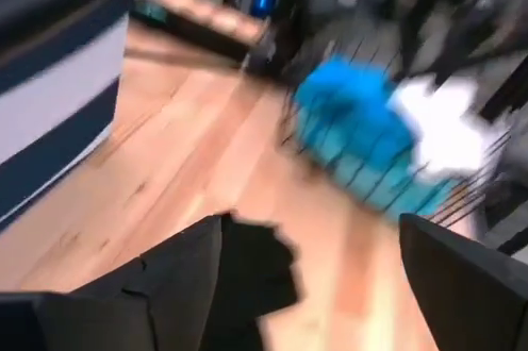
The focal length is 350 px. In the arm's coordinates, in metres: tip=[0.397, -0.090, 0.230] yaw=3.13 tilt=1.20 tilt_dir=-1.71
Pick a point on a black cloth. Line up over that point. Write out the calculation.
Black cloth: at (259, 280)
Going straight down, the gripper lands: below the picture
Gap right in the picture ≈ 0.036 m
Gap up in the picture ≈ 0.119 m
Picture right, in the arm's axes = (cos(yaw), sin(yaw)) = (cos(3.13), sin(3.13)) = (-1.000, 0.012)
Picture up, in the arm's axes = (-sin(yaw), cos(yaw)) = (-0.012, -1.000)
Move = gap right · picture right + gap up · picture up = 0.036 · (-1.000, 0.012) + 0.119 · (-0.012, -1.000) = (-0.037, -0.119) m
Goal = tip + move = (0.397, -0.090) + (-0.037, -0.119) = (0.360, -0.209) m
Distance to move = √((-0.037)² + (-0.119)²) = 0.125 m
Lined up before the move (within 0.02 m)? 0.125 ≥ 0.02, so no
